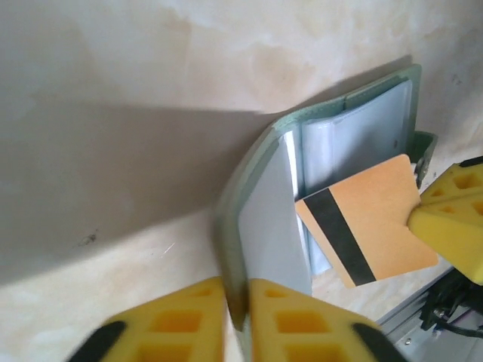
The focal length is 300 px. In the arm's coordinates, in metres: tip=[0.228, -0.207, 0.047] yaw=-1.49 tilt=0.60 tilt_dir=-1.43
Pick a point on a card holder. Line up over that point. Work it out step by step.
Card holder: at (264, 212)
Spot straight below the gripper: (189, 238)
Gap right in the picture ≈ 0.027 m
Gap up in the picture ≈ 0.011 m
Picture right, in the arm's axes = (cos(yaw), sin(yaw)) = (cos(-1.49), sin(-1.49)) = (0.081, -0.997)
Picture up, in the arm's axes = (-sin(yaw), cos(yaw)) = (0.997, 0.081)
Move = gap right × picture right + gap up × picture up = 0.027 × (0.081, -0.997) + 0.011 × (0.997, 0.081) = (0.013, -0.026) m
New position = tip + move = (0.228, -0.207) + (0.013, -0.026) = (0.241, -0.233) m
Distance to move = √(0.013² + (-0.026)²) = 0.029 m
Lined up before moving (within 0.02 m)? 0.029 ≥ 0.02, so no
